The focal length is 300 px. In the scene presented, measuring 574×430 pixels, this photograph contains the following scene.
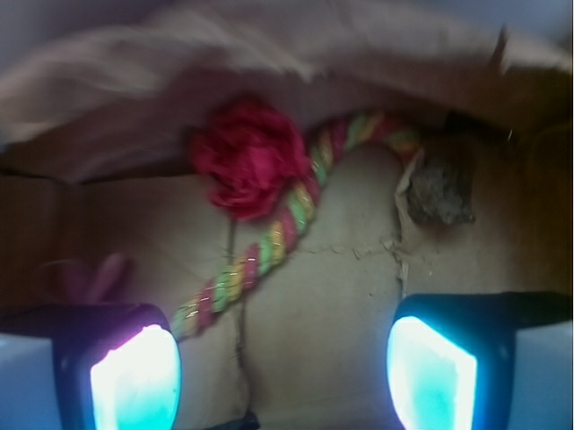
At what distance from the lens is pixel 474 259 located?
192mm

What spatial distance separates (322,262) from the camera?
0.646ft

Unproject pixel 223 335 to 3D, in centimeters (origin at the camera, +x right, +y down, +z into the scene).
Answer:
(-3.1, 7.5, 18.7)

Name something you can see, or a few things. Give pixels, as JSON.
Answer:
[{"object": "red ruffled fabric flower", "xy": [249, 166]}]

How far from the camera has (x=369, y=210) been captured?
0.660 feet

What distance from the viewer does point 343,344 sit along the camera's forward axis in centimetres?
18.8

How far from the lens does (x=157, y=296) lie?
189 millimetres

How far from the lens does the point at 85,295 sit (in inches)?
7.22

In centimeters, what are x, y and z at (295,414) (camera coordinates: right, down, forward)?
(1.4, 12.2, 17.9)

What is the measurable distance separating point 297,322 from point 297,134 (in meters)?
0.116

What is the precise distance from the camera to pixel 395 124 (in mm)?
186

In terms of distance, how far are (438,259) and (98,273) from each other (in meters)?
0.224

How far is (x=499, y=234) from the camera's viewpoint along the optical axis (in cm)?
18.8

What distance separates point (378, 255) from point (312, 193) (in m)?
0.062

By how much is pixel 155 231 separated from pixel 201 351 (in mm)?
83
